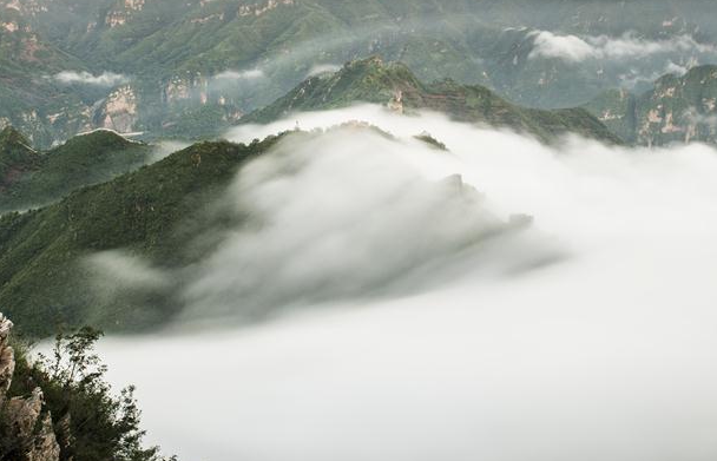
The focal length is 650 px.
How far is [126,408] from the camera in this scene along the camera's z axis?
46.0 meters

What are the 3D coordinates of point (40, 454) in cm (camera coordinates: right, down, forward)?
(-1332, 939, 2618)

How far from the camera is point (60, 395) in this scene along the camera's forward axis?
34162 millimetres

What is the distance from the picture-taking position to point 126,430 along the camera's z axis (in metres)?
41.9

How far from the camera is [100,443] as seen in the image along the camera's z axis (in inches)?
1432

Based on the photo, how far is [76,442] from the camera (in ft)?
109

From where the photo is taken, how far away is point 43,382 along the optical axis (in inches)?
1297

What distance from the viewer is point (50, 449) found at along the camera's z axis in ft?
89.3

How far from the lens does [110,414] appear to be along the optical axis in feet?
140

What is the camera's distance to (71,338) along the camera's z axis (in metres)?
45.2
